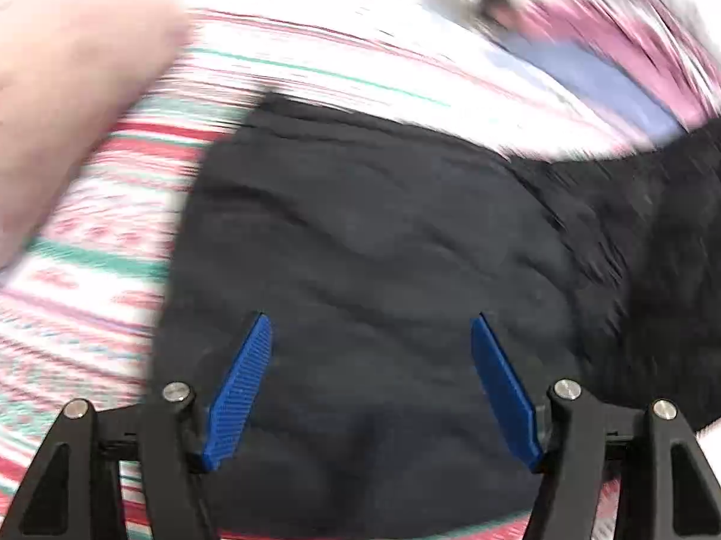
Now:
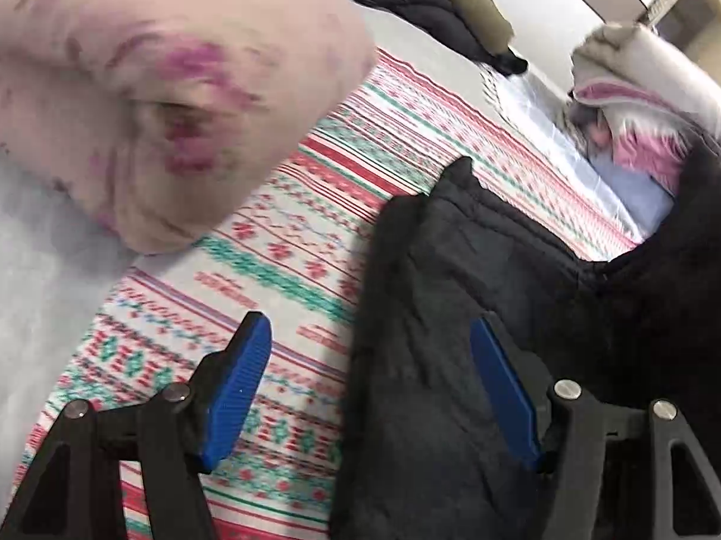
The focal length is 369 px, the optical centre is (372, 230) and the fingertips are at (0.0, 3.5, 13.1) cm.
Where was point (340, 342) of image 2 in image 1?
[159, 300]
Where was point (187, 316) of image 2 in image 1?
[46, 316]
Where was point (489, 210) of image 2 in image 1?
[307, 121]
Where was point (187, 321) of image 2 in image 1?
[49, 321]
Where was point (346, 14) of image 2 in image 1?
[113, 6]
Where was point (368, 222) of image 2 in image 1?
[188, 178]
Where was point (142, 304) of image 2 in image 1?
[4, 313]
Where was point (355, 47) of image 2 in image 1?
[131, 28]
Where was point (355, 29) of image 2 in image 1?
[134, 12]
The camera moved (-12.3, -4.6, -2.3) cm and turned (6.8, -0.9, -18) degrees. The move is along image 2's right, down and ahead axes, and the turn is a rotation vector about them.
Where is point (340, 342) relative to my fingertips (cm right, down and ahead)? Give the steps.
Same point in image 1: (159, 300)
Lens distortion: too large to triangulate
Depth by eye ≈ 22.3 cm
Right of the camera ≈ -2.0 cm
Down from the camera ≈ 7.0 cm
From the fingertips = (right, down, depth) − fingertips = (-2.0, 7.0, 22.3) − (0.0, 3.5, 13.1) = (-2.0, 3.5, 9.2) cm
If I closed now, would that point be between the fingertips? no
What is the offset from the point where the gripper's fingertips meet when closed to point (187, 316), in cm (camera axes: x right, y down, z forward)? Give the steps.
Same point in image 1: (46, 316)
Lens distortion: too large to triangulate
Depth by eye ≈ 18.1 cm
Right of the camera ≈ -10.1 cm
Down from the camera ≈ 4.7 cm
From the fingertips = (right, down, depth) − fingertips = (-10.1, 4.7, 18.1) − (0.0, 3.5, 13.1) = (-10.1, 1.2, 5.0) cm
If I closed now, would that point be between the fingertips? no
